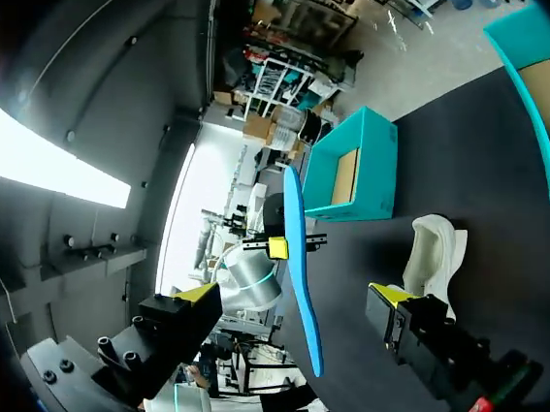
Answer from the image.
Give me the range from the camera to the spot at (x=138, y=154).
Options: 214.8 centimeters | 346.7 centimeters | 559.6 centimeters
346.7 centimeters
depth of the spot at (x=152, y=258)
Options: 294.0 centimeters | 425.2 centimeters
425.2 centimeters
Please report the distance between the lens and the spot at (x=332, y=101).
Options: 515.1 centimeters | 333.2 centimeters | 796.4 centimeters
333.2 centimeters
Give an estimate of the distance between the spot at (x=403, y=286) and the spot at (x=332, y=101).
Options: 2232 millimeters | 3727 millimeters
3727 millimeters
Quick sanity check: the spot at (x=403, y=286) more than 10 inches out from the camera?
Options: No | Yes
Yes
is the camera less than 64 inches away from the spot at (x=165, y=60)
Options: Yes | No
No
